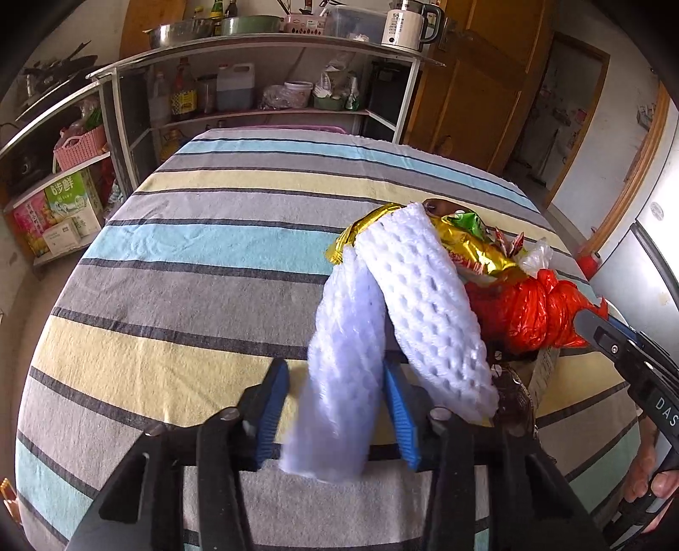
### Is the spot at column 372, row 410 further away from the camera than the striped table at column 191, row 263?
Nope.

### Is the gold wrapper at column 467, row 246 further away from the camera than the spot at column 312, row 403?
Yep.

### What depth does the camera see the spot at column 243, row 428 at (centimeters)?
~7.0 centimeters.

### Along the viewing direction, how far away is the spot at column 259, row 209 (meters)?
~0.204 meters.

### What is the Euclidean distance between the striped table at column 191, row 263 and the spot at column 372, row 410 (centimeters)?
~14.6 centimeters.

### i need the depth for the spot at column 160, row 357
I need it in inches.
~4.5 inches.

